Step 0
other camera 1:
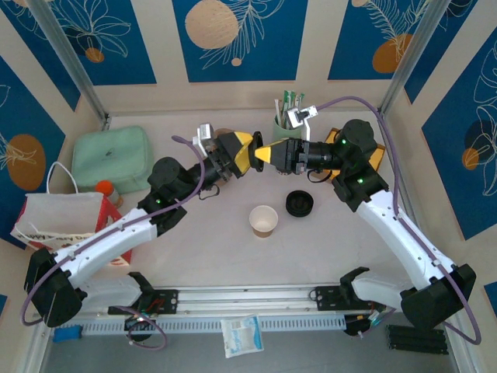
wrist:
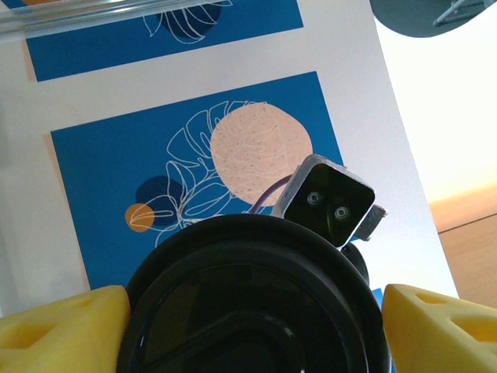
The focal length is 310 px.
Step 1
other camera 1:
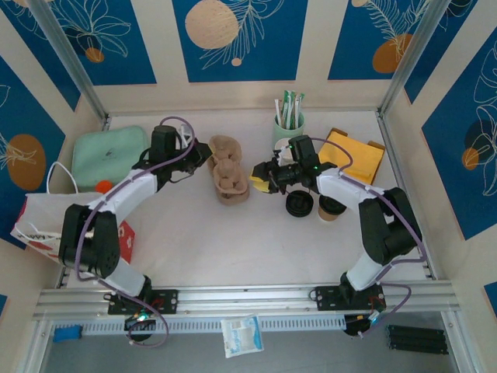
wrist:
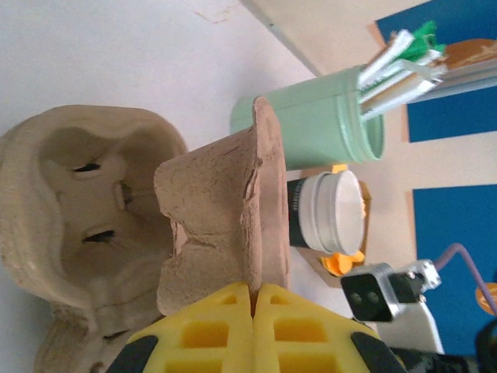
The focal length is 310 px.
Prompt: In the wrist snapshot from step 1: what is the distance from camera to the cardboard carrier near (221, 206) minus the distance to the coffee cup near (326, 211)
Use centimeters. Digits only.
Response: -17.6

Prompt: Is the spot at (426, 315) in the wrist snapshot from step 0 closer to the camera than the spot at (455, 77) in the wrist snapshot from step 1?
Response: Yes.

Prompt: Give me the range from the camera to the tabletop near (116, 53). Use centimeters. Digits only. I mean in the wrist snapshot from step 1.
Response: 26.0

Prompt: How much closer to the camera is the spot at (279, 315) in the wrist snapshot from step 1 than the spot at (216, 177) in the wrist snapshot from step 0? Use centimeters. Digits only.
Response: 62.5

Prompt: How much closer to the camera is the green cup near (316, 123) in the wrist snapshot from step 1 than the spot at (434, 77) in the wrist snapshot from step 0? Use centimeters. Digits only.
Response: 103.5

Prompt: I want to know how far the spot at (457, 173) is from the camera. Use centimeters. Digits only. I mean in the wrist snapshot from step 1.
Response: 67.0

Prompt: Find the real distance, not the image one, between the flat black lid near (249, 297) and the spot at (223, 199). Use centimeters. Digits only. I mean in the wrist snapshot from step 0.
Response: 61.1

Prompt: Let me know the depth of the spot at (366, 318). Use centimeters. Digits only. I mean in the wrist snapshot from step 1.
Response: 25.6

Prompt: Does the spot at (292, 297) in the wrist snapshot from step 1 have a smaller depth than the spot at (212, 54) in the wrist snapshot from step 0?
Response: Yes.

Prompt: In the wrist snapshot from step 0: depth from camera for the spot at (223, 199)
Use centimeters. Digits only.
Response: 69.3

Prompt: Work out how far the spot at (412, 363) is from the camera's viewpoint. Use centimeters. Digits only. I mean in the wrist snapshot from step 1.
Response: 20.0

